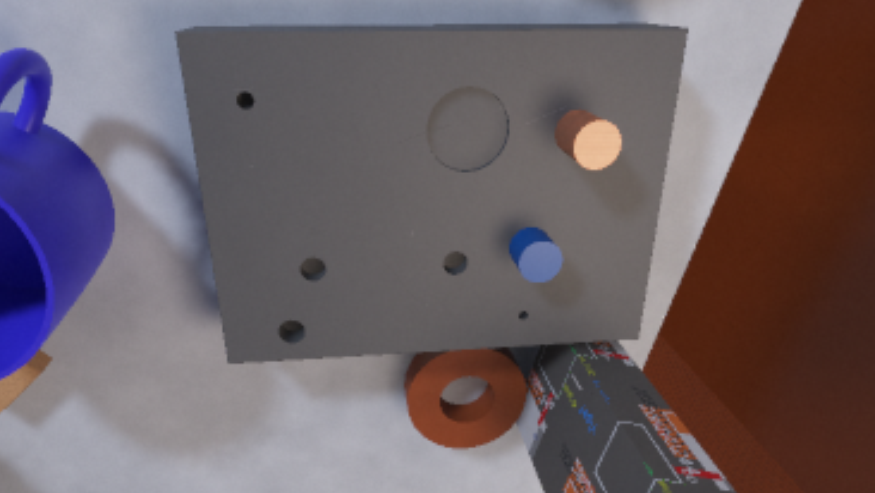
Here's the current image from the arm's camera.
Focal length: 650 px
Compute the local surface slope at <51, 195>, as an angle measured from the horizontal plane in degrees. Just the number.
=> 88
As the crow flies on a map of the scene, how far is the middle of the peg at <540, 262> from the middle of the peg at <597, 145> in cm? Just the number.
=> 5.6
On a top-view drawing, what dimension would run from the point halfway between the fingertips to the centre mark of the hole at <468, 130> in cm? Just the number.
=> 8.2
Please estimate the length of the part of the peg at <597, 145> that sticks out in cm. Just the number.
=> 2.7
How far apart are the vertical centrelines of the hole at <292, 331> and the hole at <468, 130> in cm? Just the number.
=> 12.6
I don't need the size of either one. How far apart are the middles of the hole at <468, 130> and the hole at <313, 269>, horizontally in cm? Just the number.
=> 9.4
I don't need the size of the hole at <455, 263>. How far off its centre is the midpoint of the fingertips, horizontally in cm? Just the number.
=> 3.7
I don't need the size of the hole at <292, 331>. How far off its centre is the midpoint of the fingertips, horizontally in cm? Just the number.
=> 4.9
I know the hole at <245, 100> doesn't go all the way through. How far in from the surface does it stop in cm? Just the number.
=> 1.2
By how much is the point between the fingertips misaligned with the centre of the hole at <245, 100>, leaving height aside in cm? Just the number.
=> 10.0
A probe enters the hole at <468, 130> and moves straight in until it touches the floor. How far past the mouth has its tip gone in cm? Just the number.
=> 0.3
